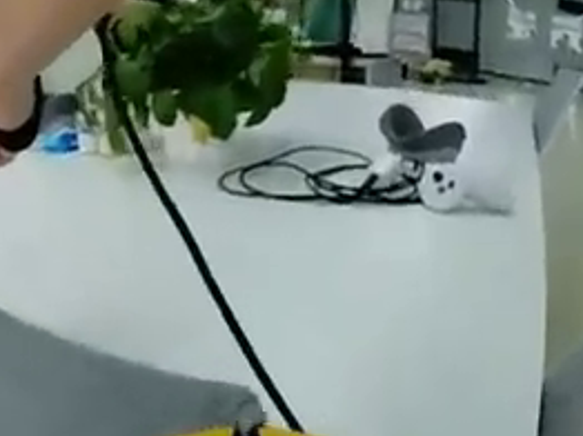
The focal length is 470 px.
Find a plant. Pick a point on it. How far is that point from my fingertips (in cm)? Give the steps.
Where the fingertips would meet: at (253, 396), depth: about 12.4 cm
Plant: at (208, 56), depth: about 68.0 cm
Ahead = object depth - fingertip depth = 68.0 - 12.4 = 55.6 cm
Right of the fingertips: about -8.0 cm
Down from the fingertips: about -28.6 cm
Total distance = sqrt(ahead^2 + right^2 + down^2) = sqrt(55.6^2 + (-8.0)^2 + (-28.6)^2) = 63.0 cm
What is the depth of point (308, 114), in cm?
120.3
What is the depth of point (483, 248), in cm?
50.6
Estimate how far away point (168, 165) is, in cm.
79.3
